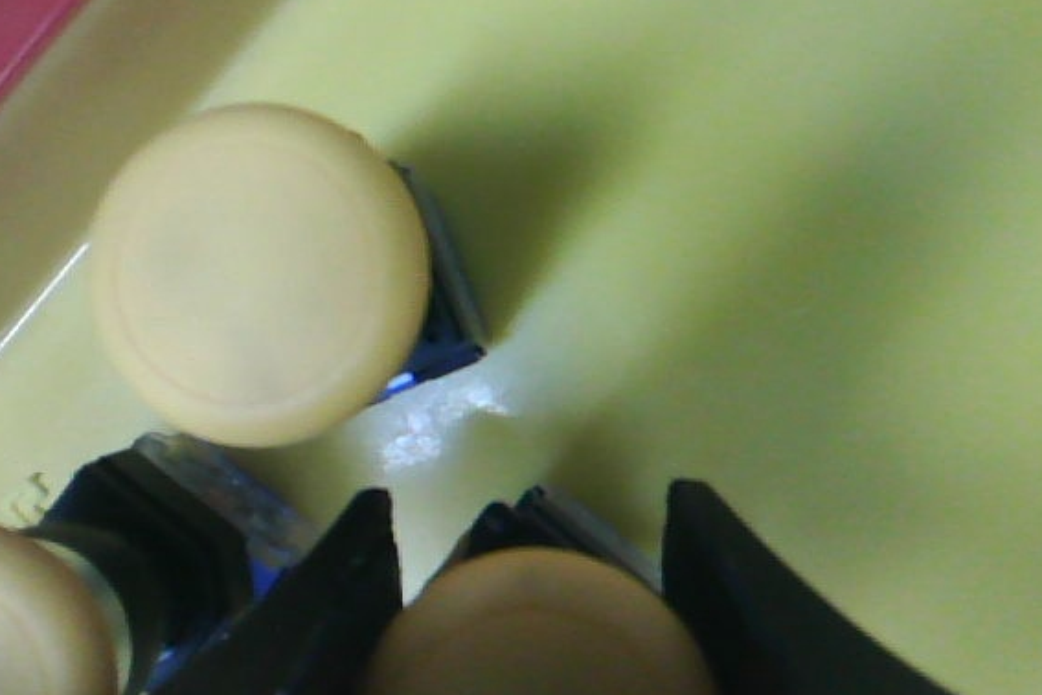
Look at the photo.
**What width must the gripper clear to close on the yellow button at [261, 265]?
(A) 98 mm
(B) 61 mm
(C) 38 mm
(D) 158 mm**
C

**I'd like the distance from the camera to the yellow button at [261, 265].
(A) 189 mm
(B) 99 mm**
B

